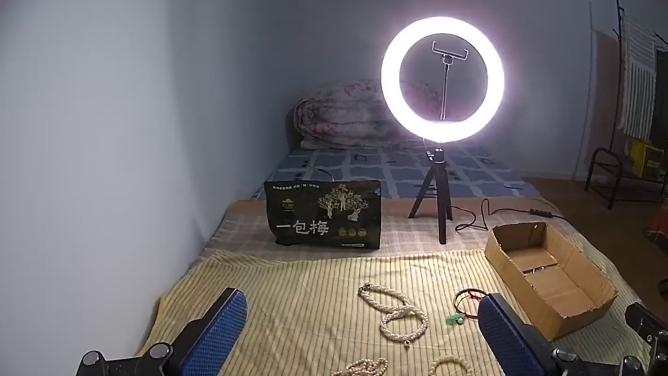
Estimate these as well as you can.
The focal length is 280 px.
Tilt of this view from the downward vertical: 66 deg
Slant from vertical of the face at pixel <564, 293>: 85 deg
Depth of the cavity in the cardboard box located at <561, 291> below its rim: 57 mm
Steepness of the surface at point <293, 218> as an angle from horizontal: 78 deg
